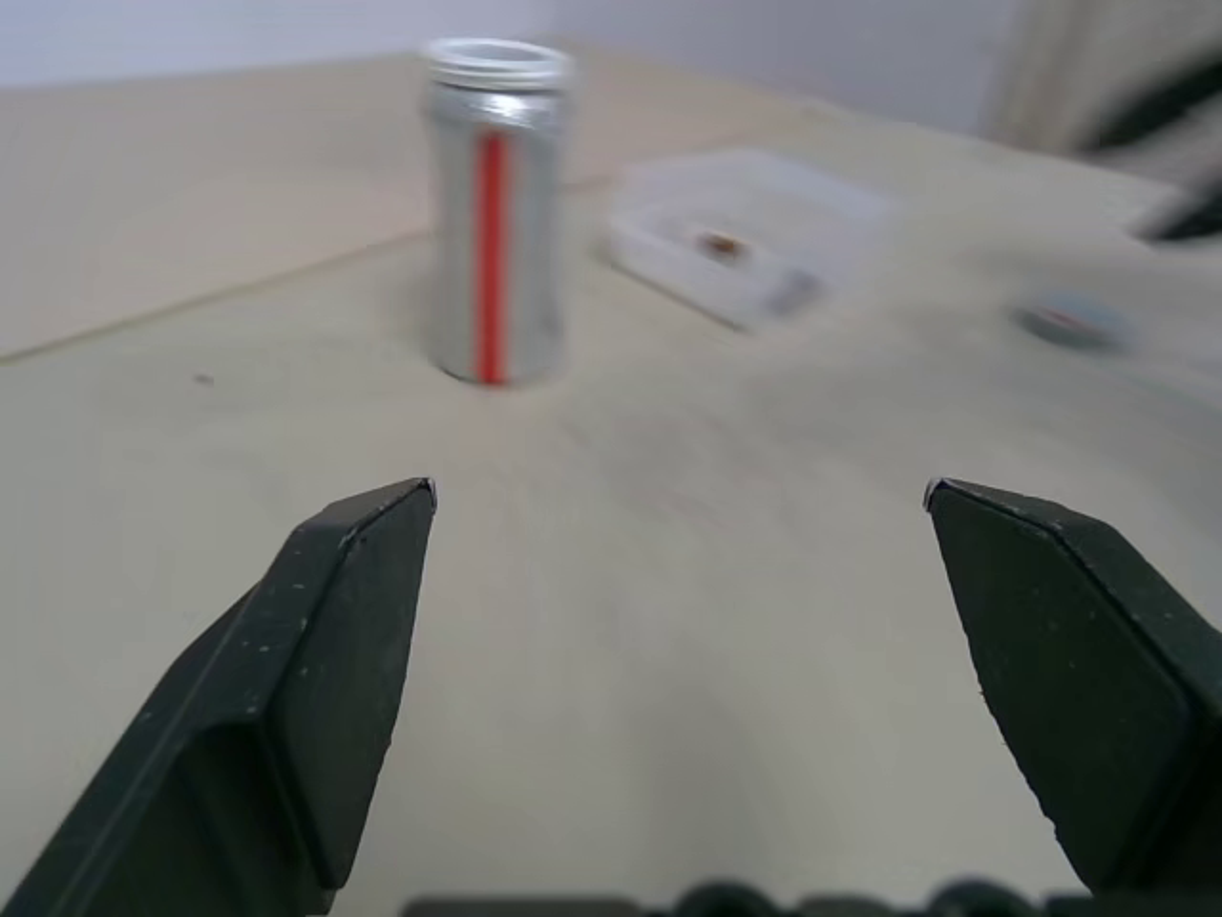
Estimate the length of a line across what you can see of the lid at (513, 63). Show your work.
Actual size ~ 4.7 cm
Edges: (430, 63), (569, 63)
Size in the image = 569 - 430 = 139 px
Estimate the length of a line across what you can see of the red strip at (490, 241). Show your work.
Actual size ~ 9.0 cm
Edges: (489, 382), (492, 132)
Size in the image = sqrt((492 - 489)**2 + (382 - 132)**2) = 250 px
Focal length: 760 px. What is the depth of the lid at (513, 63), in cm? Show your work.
Distance from the camera = focal length * actual size / size in the image = 760 * 4.7 / 139 = 25.7 cm
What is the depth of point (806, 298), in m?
0.38
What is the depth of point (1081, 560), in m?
0.07
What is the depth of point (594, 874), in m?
0.14
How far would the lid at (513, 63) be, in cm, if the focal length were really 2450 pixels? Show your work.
Distance from the camera = focal length * actual size / size in the image = 2450 * 4.7 / 139 = 82.8 cm
